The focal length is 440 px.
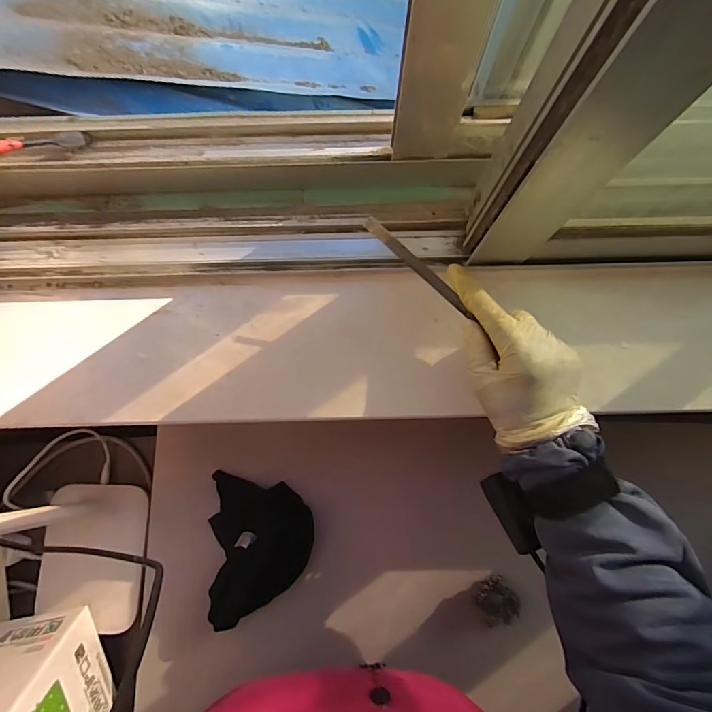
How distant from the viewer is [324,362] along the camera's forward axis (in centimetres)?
40.5

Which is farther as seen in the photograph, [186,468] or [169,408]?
[186,468]

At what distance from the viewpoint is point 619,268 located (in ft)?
1.328

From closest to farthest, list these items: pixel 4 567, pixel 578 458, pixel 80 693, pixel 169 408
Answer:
pixel 578 458
pixel 169 408
pixel 80 693
pixel 4 567

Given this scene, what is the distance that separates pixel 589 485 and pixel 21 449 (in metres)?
0.574

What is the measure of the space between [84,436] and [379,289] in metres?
0.404

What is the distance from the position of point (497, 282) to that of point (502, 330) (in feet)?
0.297

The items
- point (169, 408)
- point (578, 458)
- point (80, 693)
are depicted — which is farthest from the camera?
point (80, 693)

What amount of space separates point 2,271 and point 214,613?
0.410 metres

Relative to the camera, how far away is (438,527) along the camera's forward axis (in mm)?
624

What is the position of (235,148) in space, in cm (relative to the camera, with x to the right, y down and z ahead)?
(-11.8, -20.2, 42.6)

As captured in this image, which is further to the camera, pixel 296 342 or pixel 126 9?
pixel 126 9

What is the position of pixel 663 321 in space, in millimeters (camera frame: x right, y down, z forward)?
(285, -32, 405)

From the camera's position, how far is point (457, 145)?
375 mm

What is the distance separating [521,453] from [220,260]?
0.326 m

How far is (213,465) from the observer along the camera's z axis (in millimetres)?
514

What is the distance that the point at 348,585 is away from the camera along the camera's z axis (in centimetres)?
64.8

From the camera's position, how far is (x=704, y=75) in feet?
0.598

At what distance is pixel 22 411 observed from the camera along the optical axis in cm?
39.5

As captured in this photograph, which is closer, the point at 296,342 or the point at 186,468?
the point at 296,342

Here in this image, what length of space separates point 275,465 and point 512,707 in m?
0.418

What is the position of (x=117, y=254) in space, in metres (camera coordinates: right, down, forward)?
(-0.236, -0.101, 0.433)

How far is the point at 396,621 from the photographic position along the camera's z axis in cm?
48.9
